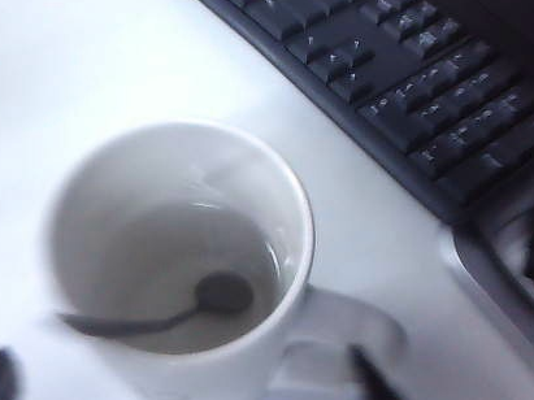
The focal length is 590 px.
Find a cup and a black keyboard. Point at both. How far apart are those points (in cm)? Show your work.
Cup: pixel (176, 201), depth: about 22.2 cm
Black keyboard: pixel (442, 108), depth: about 32.0 cm
Gap across the image: about 13.9 cm
Depth gap = 32.0 - 22.2 = 9.8 cm
Total distance = sqrt(gap across the image^2 + depth gap^2) = sqrt(13.9^2 + 9.8^2) = 17.0 cm
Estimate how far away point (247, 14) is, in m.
0.370
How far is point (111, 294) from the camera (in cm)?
21.4
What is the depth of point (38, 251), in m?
0.175
